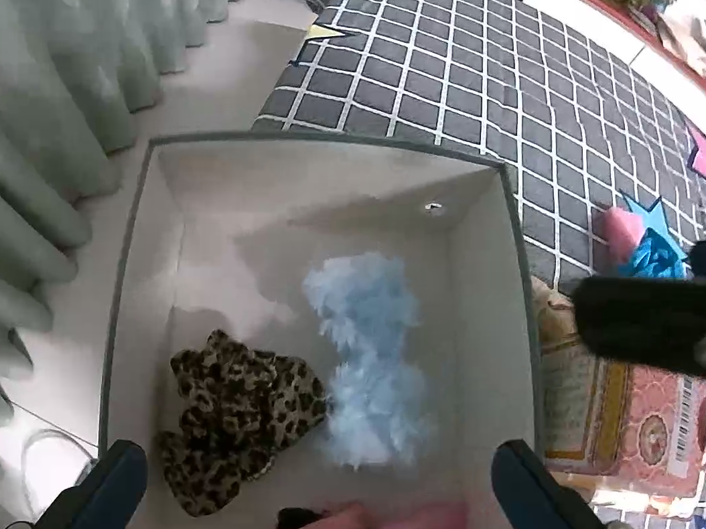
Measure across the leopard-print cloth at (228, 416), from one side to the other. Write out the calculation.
Actual size ~ 8.7 cm
Opposite edges: (177, 353), (271, 468)
Apparent size = sqrt((271 - 177)**2 + (468 - 353)**2) = 149 px
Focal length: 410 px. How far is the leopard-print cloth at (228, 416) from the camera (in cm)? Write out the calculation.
Depth = focal length * actual size / apparent size = 410 * 8.7 / 149 = 23.9 cm
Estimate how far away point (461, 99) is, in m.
0.348
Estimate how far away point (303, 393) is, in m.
0.237
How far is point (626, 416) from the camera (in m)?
0.133
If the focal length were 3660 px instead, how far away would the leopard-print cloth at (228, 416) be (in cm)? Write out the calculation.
Depth = focal length * actual size / apparent size = 3660 * 8.7 / 149 = 213.7 cm
